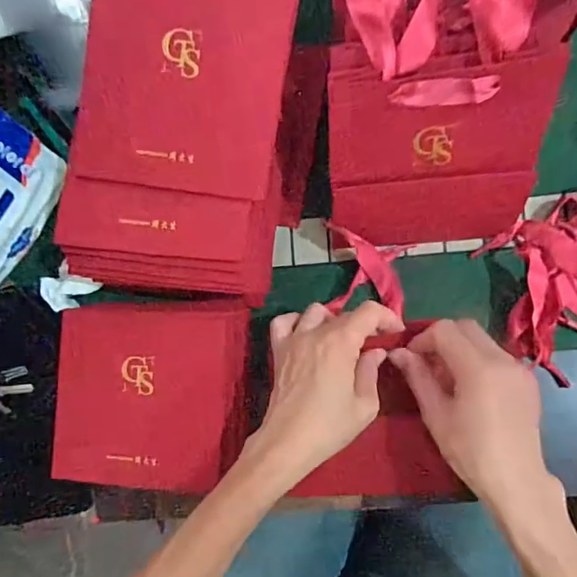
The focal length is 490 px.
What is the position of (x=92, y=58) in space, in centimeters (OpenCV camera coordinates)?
(-13.7, -15.7, 34.5)

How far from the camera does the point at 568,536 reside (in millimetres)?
311

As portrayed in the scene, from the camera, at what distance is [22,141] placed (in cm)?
43.6

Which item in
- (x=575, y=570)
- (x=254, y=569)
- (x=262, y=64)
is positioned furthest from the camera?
(x=254, y=569)

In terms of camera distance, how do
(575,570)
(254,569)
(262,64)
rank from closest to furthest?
(575,570)
(262,64)
(254,569)

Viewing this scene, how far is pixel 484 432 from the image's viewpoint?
0.316 metres

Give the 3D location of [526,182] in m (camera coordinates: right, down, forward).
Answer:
(0.166, -0.072, 0.370)

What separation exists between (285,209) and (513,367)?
0.211 m

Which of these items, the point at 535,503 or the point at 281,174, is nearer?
the point at 535,503

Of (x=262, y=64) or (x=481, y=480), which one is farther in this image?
(x=262, y=64)

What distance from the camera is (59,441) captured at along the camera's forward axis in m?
0.368

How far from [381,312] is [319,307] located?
5.0 cm

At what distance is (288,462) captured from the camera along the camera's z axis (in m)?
0.305

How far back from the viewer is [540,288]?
0.379 metres

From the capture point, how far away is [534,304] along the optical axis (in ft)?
1.237

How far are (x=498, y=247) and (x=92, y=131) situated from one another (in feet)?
1.052

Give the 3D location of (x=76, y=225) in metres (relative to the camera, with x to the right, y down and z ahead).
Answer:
(-0.155, -0.045, 0.349)

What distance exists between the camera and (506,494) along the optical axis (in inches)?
12.24

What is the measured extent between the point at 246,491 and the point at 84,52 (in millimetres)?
322

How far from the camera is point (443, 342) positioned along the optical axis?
1.127ft

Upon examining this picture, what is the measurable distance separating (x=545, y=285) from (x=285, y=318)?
7.61 inches

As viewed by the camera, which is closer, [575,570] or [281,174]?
[575,570]

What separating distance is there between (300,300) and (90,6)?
10.23 inches
